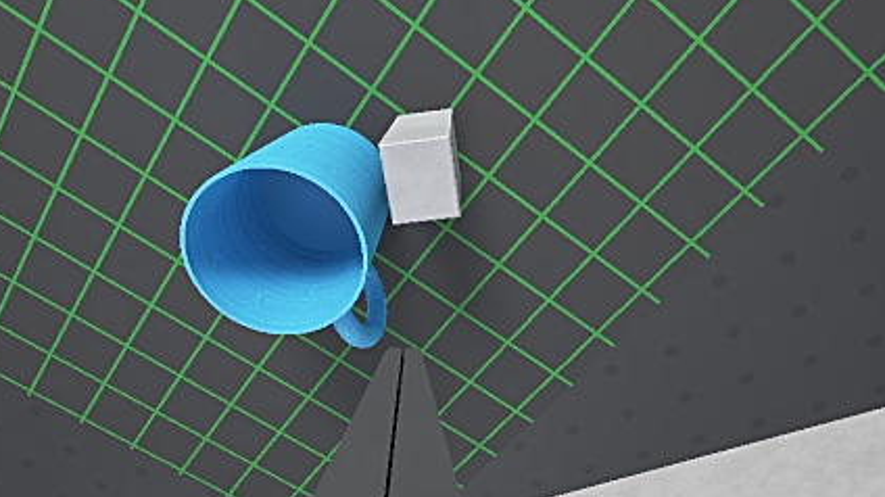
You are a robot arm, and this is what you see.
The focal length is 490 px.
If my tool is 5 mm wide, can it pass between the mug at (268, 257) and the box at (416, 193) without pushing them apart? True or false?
true
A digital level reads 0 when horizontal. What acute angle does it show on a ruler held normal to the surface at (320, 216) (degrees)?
90°
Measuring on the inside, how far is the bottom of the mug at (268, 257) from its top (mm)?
77 mm
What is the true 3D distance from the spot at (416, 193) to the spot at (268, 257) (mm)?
97 mm
